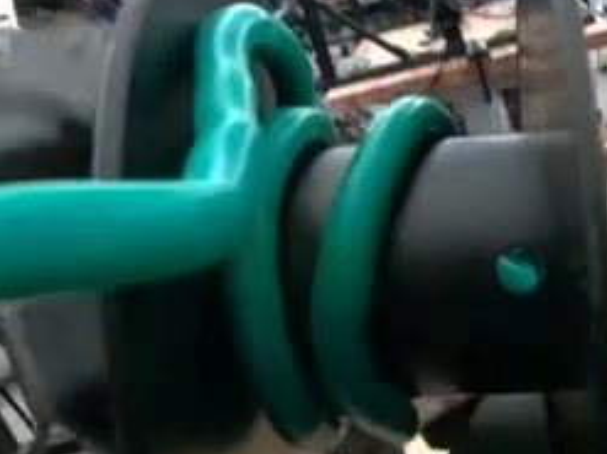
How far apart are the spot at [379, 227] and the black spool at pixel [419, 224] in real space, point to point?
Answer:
0.5cm
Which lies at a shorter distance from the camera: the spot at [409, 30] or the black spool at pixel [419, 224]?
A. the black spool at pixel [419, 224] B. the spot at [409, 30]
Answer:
A. the black spool at pixel [419, 224]
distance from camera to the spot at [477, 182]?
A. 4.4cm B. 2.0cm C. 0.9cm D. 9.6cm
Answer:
D. 9.6cm
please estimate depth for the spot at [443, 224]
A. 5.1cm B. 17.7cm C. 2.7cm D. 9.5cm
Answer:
D. 9.5cm
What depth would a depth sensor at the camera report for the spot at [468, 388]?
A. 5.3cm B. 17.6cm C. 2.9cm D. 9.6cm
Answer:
D. 9.6cm
